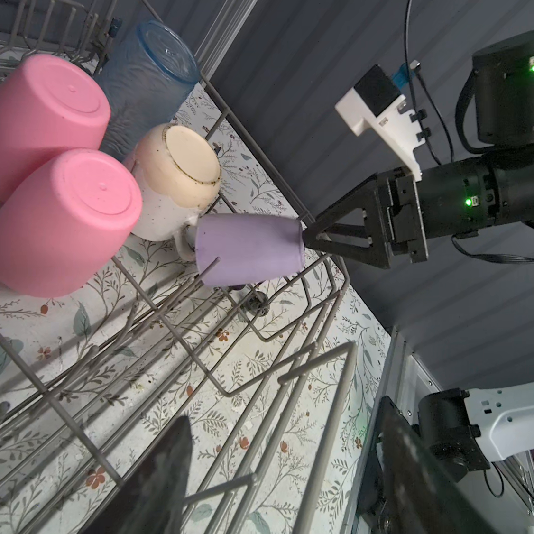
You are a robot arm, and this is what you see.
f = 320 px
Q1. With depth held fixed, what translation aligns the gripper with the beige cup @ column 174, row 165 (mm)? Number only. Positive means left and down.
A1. (+100, -21)

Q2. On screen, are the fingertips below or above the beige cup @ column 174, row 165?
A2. below

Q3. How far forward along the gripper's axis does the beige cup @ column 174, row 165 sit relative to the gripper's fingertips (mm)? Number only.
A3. 236

